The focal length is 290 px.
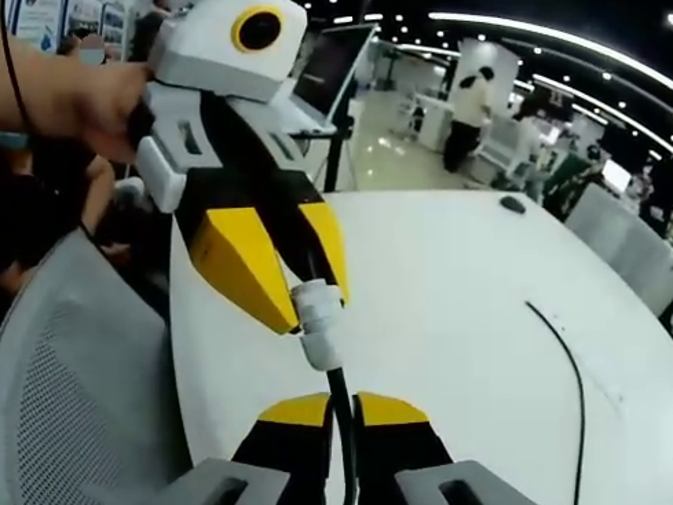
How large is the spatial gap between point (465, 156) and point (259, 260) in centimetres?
382.7

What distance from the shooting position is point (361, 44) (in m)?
0.454

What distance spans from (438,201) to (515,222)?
0.875 ft

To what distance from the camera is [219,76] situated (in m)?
0.119

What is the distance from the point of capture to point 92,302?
20.3cm

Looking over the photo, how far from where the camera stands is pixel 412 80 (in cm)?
488.8

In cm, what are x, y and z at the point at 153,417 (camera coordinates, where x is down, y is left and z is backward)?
(16.6, 18.3, -21.5)

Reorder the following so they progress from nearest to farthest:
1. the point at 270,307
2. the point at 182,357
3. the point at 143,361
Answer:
the point at 270,307, the point at 143,361, the point at 182,357

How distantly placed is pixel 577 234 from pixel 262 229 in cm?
119.9

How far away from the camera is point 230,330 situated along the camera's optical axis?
0.325 m

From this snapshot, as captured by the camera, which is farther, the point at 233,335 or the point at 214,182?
the point at 233,335

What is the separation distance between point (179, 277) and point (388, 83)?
19.382ft

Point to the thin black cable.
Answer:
[339, 394]

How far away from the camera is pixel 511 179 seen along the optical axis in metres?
2.624

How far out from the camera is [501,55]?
4.173m

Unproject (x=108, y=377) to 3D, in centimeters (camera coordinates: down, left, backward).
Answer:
(11.6, 21.2, -18.9)

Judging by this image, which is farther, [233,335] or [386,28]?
[386,28]

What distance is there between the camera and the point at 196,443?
209 mm
